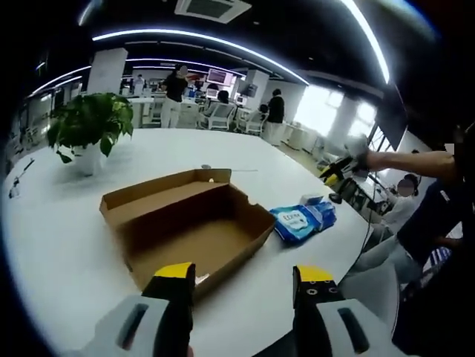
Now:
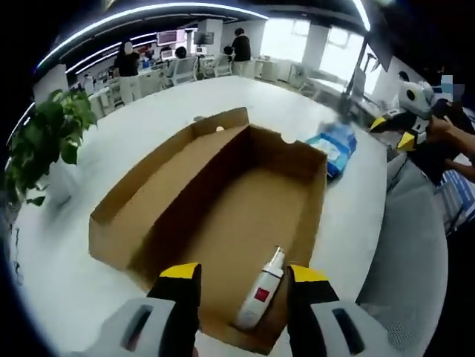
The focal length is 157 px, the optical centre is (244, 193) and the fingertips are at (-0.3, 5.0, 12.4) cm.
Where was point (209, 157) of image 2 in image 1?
[189, 195]
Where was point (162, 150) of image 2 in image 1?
[168, 179]
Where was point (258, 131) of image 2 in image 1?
[234, 190]
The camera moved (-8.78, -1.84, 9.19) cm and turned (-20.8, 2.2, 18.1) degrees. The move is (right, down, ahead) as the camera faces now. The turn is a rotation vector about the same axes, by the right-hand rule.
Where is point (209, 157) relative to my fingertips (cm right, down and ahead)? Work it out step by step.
Same point in image 1: (189, 195)
Lens distortion: small
With the camera's turn undone = (189, 195) rotated by (20.8, -2.2, -18.1) degrees = (174, 156)
Parallax in x = 174 - 209 = -35 px
Pixels from centre = 174 - 244 = -70 px
Depth = (focal length * move right - pixels from centre * move ahead) / parallax = (157 * (-8.78) - (-70) * 9.19) / (-35) = (-1378.46 - (-643.3)) / (-35) = -735.16 / (-35) = 21.0 cm
Right of the camera ≈ -4.9 cm
Down from the camera ≈ -5.1 cm
From the fingertips = (right, down, depth) - fingertips = (-4.9, -5.1, 21.0) - (-0.3, 5.0, 12.4) = (-4.6, -10.1, 8.6) cm
Would closing now pinch that exact spot? no
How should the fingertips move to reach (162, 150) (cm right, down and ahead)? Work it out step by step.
Same point in image 1: (168, 179)
Lens distortion: too large to triangulate
Depth ≈ 28.0 cm
Right of the camera ≈ -17.0 cm
Down from the camera ≈ -8.8 cm
From the fingertips = (right, down, depth) - fingertips = (-17.0, -8.8, 28.0) - (-0.3, 5.0, 12.4) = (-16.7, -13.8, 15.6) cm
Would closing now pinch that exact spot? no
